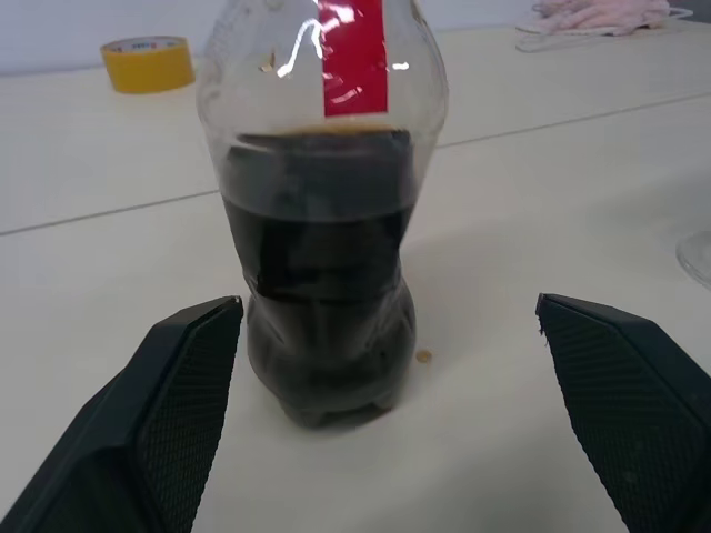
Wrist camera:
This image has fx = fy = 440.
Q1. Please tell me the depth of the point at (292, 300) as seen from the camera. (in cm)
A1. around 11.6 cm

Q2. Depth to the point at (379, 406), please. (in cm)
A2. around 16.6 cm

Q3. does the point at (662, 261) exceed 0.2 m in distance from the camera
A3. yep

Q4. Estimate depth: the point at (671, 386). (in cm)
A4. around 6.3 cm

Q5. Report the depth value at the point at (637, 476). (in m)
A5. around 0.070 m

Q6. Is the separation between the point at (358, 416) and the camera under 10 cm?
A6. nope

